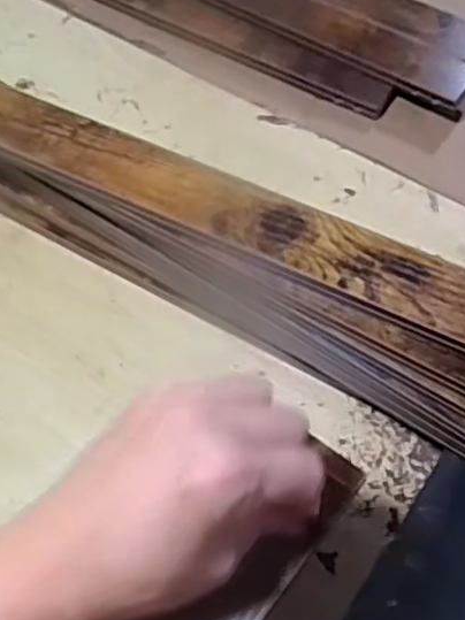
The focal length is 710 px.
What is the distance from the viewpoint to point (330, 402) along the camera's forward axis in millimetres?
520

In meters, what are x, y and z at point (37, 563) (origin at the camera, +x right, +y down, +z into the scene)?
(-0.068, 0.088, 0.243)

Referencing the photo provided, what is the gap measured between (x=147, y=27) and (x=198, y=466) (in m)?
0.581

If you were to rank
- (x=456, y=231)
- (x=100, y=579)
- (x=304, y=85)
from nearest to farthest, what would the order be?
(x=100, y=579)
(x=456, y=231)
(x=304, y=85)

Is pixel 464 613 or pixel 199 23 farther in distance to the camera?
pixel 464 613

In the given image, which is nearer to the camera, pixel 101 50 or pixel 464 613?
pixel 101 50

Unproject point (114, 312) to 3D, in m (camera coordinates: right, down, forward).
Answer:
(-0.095, 0.003, 0.582)

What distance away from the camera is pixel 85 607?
24.1 cm

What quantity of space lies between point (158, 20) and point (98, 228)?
0.285m

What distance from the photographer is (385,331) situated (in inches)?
16.51

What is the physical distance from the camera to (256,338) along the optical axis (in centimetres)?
53.9

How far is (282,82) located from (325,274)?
0.312m

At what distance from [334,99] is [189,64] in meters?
0.146

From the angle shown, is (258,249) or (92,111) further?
(92,111)

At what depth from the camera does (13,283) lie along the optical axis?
602 millimetres

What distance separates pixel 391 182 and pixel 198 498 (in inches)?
16.97

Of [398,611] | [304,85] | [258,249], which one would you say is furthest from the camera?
[398,611]

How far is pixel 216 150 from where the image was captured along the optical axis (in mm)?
645

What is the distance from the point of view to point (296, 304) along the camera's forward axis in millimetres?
450

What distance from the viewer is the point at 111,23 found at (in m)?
0.727

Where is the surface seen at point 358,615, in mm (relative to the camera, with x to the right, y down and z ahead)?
(223, 542, 1207)

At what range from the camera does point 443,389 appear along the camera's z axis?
0.415 meters

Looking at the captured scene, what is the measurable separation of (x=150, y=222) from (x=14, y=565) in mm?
266
